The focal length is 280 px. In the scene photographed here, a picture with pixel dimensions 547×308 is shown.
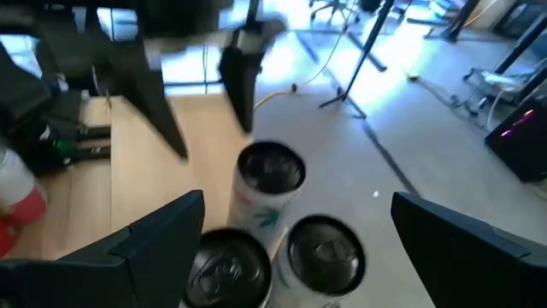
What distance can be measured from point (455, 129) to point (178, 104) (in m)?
2.630

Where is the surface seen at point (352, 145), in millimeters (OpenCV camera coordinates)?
(534, -55, 2006)

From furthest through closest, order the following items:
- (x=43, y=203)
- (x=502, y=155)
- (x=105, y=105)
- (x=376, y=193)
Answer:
(x=502, y=155) → (x=376, y=193) → (x=105, y=105) → (x=43, y=203)

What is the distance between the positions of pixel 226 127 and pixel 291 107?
1.737 metres

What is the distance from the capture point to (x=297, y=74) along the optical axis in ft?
8.149

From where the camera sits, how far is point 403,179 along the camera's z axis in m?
1.890

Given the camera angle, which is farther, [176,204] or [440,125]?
[440,125]

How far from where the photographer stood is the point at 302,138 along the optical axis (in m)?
1.951

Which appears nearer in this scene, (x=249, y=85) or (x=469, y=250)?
(x=469, y=250)

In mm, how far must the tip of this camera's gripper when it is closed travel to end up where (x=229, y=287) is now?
80

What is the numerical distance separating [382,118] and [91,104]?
214.3 centimetres

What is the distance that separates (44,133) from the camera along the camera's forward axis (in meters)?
0.473

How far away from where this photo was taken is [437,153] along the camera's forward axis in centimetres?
215.3

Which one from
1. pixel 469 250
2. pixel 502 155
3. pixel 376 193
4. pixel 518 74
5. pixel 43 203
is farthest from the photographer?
pixel 518 74

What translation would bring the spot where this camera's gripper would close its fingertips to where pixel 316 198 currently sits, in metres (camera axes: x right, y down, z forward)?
(0.212, 0.249, 1.521)

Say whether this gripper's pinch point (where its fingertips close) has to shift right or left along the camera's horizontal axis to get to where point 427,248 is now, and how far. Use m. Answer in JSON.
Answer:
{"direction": "right", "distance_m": 0.036}

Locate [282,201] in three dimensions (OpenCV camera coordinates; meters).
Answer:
(0.003, 0.036, 0.206)

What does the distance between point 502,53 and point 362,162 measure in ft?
12.145

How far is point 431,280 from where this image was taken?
0.278ft

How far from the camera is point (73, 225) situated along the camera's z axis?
44.0 cm

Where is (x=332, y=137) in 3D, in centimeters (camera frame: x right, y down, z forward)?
(38.8, -11.8, 202.2)

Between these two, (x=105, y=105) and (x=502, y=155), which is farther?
(x=502, y=155)

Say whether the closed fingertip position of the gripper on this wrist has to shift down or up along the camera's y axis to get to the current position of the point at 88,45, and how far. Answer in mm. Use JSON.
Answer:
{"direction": "up", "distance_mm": 77}

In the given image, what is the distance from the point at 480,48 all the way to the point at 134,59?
5043mm

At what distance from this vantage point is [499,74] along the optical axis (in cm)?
308.2

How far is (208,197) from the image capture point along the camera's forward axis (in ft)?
1.179

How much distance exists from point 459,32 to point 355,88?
2940 mm
